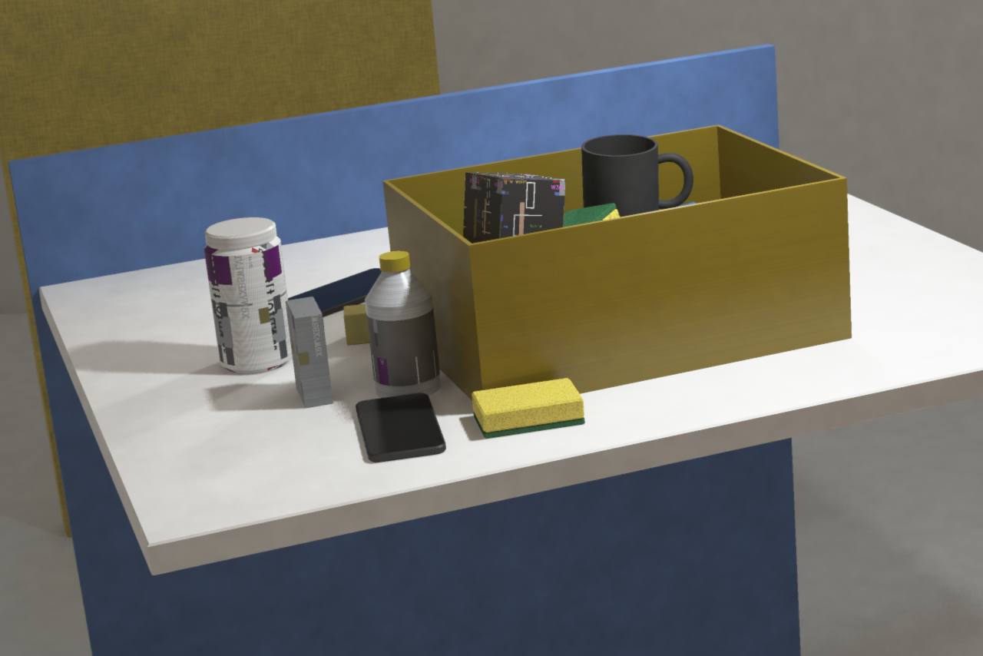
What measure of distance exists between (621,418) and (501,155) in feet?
2.702

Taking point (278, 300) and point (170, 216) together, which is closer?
point (278, 300)

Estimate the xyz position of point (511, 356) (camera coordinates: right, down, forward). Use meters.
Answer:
(0.019, 0.028, 1.888)

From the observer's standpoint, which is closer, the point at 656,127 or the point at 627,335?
the point at 627,335

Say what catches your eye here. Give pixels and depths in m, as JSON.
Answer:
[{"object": "sponge", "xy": [527, 408], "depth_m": 1.830}, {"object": "jar", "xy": [248, 294], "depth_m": 2.035}]

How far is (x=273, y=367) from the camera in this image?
2.069m

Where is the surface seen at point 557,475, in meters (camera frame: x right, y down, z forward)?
(0.060, 0.135, 1.777)

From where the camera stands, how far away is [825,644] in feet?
10.625

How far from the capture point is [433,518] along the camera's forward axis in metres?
2.721

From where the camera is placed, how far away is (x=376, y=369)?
1956mm

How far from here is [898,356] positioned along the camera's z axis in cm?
194.4

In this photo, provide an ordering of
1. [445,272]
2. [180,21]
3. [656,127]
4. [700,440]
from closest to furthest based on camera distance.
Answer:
[700,440], [445,272], [656,127], [180,21]

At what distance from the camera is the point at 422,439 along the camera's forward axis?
1.822 meters

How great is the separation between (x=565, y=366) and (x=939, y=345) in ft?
1.256

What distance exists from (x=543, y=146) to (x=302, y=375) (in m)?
0.781

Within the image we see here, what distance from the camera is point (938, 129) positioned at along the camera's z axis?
487.9 centimetres

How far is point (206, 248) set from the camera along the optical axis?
205.0 centimetres

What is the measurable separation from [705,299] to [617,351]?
103 mm
